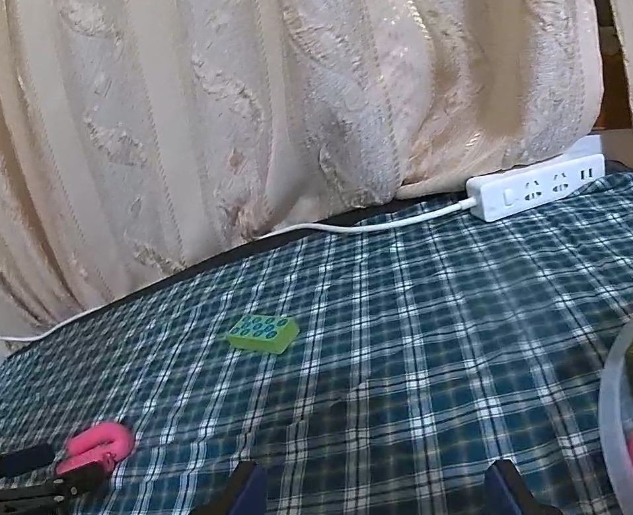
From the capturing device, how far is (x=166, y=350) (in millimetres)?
396

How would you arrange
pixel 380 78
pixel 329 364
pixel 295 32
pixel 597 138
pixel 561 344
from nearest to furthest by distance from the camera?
pixel 561 344 → pixel 329 364 → pixel 295 32 → pixel 380 78 → pixel 597 138

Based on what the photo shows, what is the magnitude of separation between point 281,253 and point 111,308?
31.7 cm

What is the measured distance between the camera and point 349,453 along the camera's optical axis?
0.204m

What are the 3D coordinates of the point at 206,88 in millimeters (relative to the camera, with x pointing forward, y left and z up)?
(470, 141, 217)

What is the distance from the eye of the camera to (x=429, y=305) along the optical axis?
0.998 ft

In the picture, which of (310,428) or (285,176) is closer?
(310,428)

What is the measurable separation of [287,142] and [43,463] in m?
0.402

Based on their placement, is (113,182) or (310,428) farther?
(113,182)

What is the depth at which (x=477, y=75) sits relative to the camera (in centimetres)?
43.8

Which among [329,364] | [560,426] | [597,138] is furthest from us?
[597,138]

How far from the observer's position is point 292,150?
46.3 cm

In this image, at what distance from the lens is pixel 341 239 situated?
48.0cm

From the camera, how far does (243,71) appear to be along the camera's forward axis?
1.511 ft

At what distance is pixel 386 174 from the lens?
0.459 meters

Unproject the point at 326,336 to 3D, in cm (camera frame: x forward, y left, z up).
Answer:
(31.3, -0.8, -6.2)

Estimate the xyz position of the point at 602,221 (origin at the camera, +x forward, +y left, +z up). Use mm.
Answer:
(332, -276, 53)

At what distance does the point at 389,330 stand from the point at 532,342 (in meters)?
0.105

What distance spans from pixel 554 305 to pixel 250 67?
419mm

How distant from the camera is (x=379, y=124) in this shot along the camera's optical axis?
1.380ft

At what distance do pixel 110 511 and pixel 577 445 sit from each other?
0.300 metres

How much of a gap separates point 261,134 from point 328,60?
0.143 metres

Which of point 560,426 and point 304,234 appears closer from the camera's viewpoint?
point 560,426
